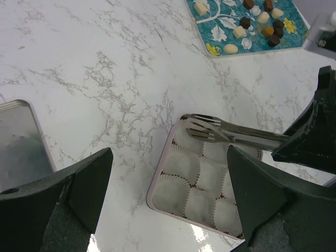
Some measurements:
gripper lateral delta to the grey metal plate at column 21, row 142: Left: 26cm.
the grey metal plate at column 21, row 142 offset from the gripper tips along pointing direction: 13cm.
